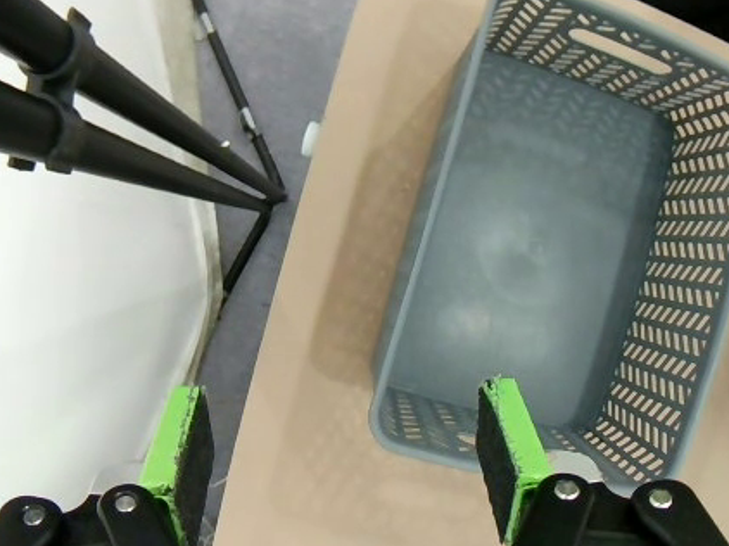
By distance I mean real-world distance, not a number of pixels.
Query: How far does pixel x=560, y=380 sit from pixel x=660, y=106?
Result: 9.6 inches
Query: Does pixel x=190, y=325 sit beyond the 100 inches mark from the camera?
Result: No
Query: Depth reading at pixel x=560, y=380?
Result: 19.6 inches
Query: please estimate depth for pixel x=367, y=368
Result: 19.3 inches
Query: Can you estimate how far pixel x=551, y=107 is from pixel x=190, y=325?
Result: 36.1 inches
